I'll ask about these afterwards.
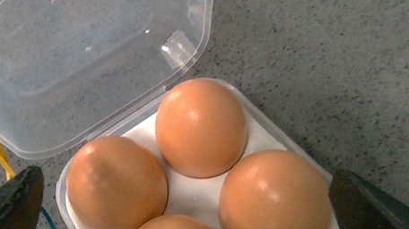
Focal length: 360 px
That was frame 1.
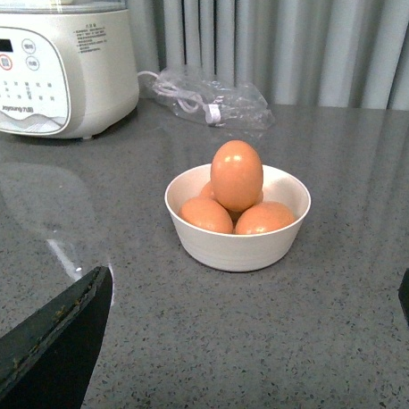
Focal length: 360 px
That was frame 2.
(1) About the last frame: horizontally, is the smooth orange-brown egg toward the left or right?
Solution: Right
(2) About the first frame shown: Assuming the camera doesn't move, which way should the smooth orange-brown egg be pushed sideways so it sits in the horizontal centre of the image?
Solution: Right
